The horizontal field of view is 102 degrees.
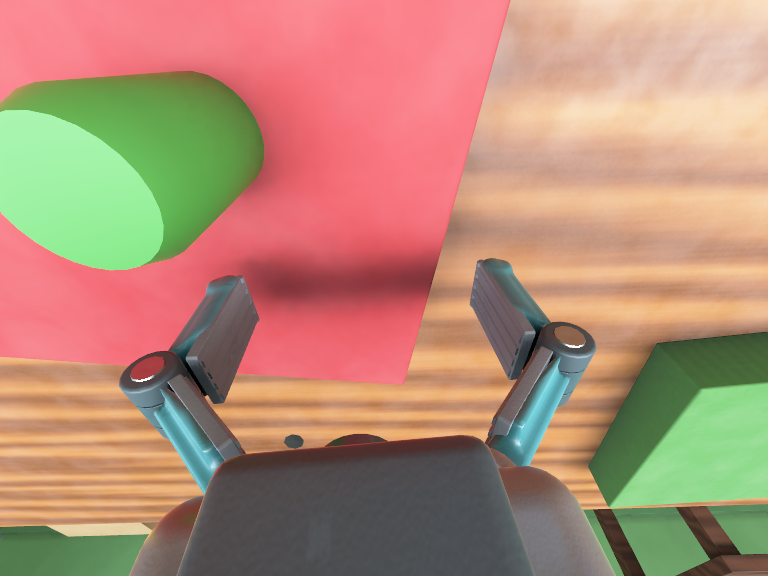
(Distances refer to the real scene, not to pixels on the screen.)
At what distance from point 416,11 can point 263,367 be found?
18.0 centimetres

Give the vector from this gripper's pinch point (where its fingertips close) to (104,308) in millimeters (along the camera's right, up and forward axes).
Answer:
(-133, -10, 21)

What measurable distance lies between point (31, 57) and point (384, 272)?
0.136 m

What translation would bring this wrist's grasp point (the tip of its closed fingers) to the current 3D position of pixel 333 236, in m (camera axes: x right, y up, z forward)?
(-0.013, 0.023, -0.002)

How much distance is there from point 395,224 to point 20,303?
0.625 feet

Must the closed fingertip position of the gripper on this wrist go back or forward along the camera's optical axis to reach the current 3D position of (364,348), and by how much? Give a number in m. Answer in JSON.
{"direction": "forward", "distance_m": 0.041}

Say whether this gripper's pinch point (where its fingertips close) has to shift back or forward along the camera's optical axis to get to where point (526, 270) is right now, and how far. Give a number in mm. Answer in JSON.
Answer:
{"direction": "forward", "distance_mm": 95}

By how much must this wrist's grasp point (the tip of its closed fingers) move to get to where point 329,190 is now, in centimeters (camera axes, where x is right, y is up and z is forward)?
(-1.3, 3.9, -1.4)

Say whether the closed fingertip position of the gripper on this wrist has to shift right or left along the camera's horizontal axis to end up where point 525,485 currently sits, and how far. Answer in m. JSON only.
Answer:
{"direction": "right", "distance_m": 0.032}

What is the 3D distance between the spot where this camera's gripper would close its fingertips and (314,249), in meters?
0.028

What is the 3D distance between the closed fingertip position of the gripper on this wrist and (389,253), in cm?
2.0

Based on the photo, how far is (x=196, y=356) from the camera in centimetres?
9.2

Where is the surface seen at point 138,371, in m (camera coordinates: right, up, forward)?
(-0.068, -0.023, 0.086)

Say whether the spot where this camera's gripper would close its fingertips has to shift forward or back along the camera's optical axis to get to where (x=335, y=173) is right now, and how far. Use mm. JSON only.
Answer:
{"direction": "back", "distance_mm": 18}

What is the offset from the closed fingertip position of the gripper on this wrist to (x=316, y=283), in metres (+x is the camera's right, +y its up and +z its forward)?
(-0.024, 0.003, 0.013)

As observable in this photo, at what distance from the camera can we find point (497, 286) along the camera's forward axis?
0.377ft

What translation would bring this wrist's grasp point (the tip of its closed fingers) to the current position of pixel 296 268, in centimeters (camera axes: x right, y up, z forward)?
(-3.2, 1.0, 0.8)

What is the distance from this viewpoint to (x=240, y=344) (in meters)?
0.121

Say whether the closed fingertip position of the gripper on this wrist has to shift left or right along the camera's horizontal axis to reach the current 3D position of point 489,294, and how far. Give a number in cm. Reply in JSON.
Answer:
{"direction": "right", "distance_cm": 4.9}

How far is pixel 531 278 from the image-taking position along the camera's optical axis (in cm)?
23.5
